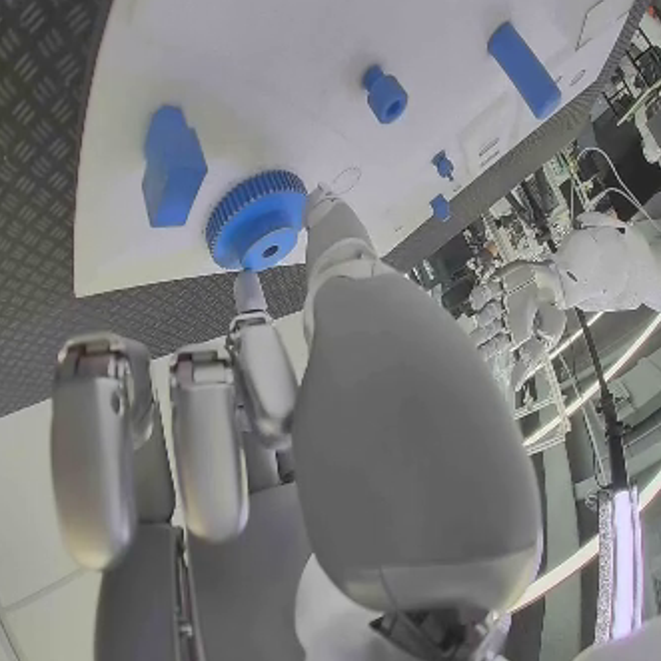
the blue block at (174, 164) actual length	3.1 cm.
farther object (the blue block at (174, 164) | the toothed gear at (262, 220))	The toothed gear.
